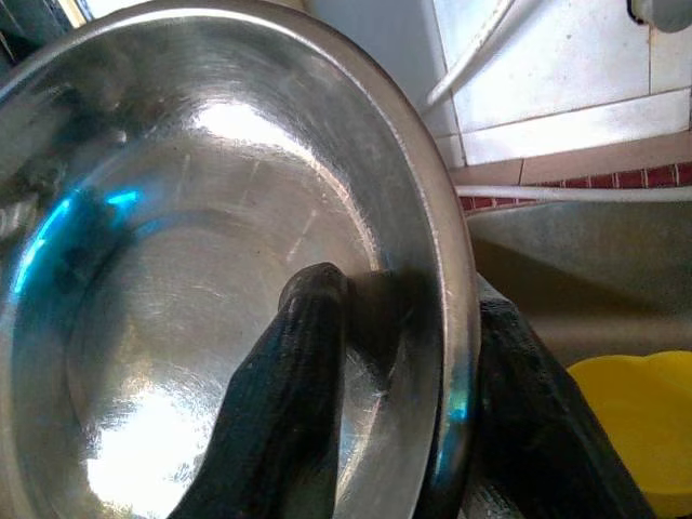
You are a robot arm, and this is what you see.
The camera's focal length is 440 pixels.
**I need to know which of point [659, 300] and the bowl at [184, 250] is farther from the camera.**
Point [659, 300] is deeper.

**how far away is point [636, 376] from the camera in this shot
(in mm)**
Roughly 290 mm from the viewpoint.

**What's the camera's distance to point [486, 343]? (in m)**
That's 0.065 m.

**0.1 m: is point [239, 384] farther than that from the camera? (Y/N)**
N

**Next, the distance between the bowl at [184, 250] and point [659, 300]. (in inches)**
Roughly 14.5 in.

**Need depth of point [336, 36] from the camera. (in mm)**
Its depth is about 84 mm.

